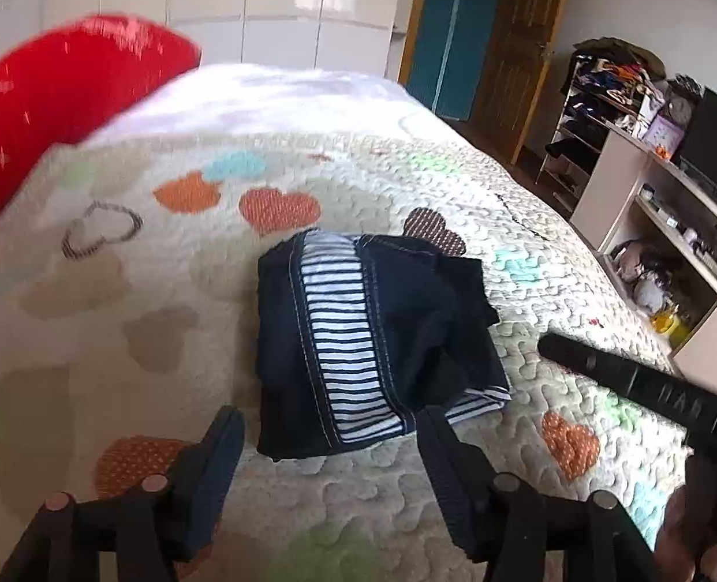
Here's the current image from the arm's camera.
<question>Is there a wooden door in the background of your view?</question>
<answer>Yes, there is.</answer>
<question>What's the camera's distance to the heart-patterned quilt @ (103, 334)? Tell me briefly.</question>
<answer>0.220 metres from the camera.</answer>
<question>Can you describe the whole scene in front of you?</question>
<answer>I'm looking across a bed with a light, patterned cover, and a folded dark cloth item with a striped panel lies on it between my gripper fingers. A large red item sits at the upper left. On the right, there are cluttered shelves, and an open wooden door is in the background.</answer>
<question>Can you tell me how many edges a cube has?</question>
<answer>A cube has twelve edges.</answer>
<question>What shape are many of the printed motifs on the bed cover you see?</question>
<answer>Many of the printed motifs are heart-shaped.</answer>
